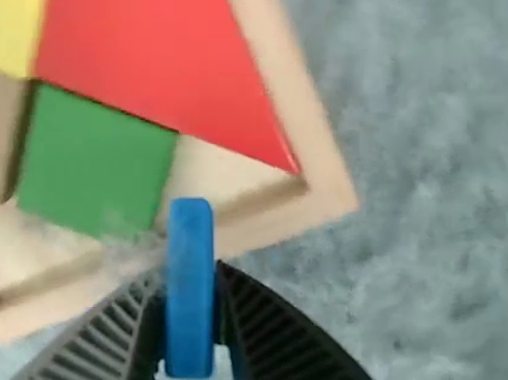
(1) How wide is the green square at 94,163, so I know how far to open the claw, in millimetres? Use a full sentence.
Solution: The width across the green square at 94,163 works out to 37 millimetres.
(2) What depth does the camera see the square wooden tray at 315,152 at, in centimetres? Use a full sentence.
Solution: The depth of the square wooden tray at 315,152 is 13.1 centimetres.
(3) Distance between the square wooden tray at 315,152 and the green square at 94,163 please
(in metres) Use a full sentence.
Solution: The square wooden tray at 315,152 and the green square at 94,163 sit about 0.056 metres from each other.
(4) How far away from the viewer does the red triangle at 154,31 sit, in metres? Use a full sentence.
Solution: The camera sees the red triangle at 154,31 at a depth of 0.124 metres.
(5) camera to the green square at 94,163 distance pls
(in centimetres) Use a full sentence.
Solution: The green square at 94,163 is at a depth of 13.8 centimetres.
